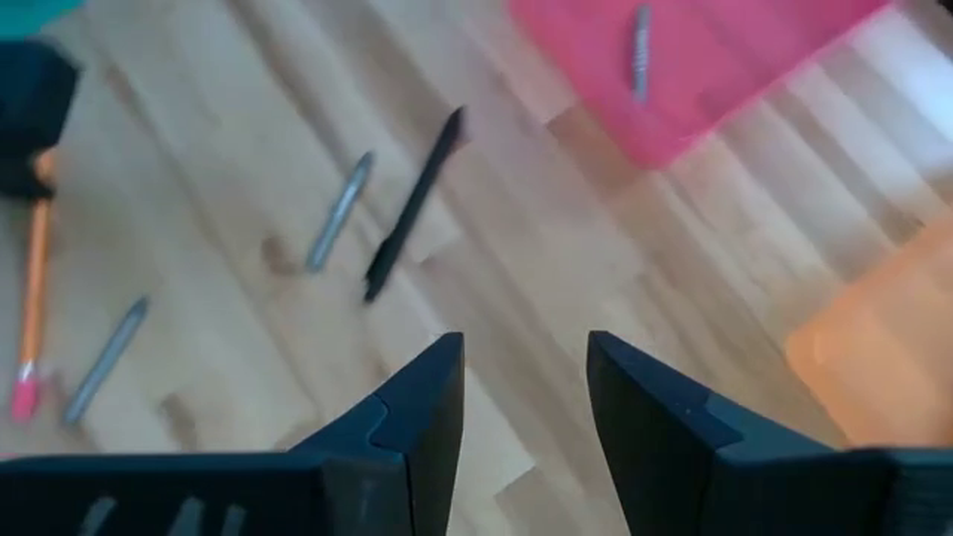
Compared with the fingertips, the grey crayon at (319, 253) sits off to the side by 12.1 centimetres to the left.
The depth of the orange pencil at (34, 295) is 31.9 centimetres.
Relative to my fingers, the black pen at (389, 252) is on my left.
Relative to my fingers, the orange pencil at (34, 295) is on my left.
Depth-wise, along the approach, the black pen at (389, 252) lies in front of the fingers by 20.1 centimetres.
